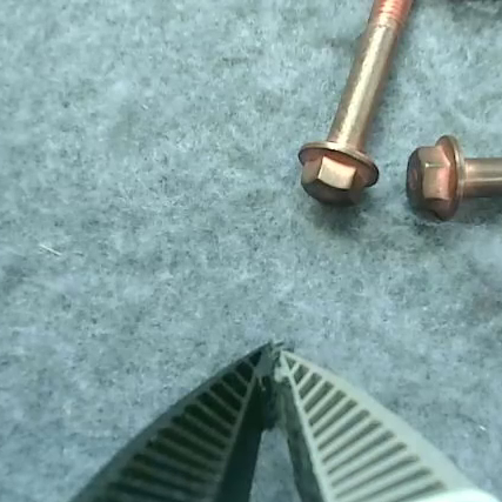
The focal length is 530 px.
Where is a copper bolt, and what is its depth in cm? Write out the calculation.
Location: (339, 171)
Opposite edges: (331, 203), (364, 32)
Size in the image = sqrt((364 - 331)^2 + (203 - 32)^2) = 174 px
Physical size: about 4.5 cm
Depth = focal length * physical size / size in the image = 530 * 4.5 / 174 = 13.7 cm
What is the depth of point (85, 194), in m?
0.140
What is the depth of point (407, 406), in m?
0.135
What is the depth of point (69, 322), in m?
0.137
